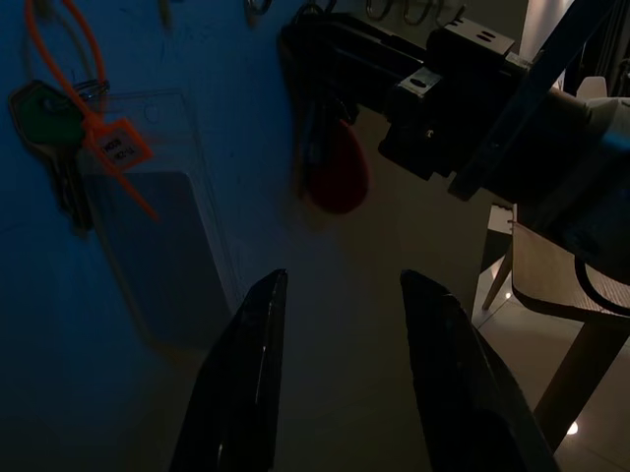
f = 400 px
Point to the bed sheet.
This photo doesn't show any bed sheet.
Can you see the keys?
Yep.
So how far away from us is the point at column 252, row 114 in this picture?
About 177 mm.
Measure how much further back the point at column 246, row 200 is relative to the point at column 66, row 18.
About 77 mm.
